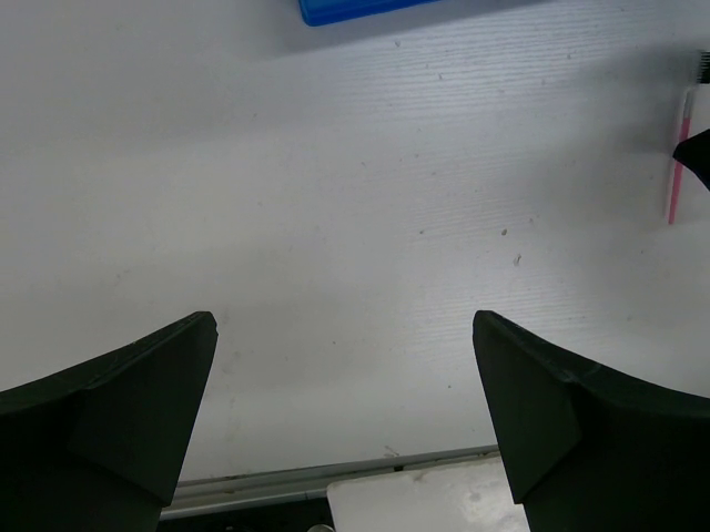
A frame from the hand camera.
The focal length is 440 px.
(1) The brush seen at (677, 166): left or right of the hand?
Solution: Right
(2) gripper pushed 10 centimeters where it points... still short of the brush seen at (677, 166)? (yes/no)
Solution: Yes
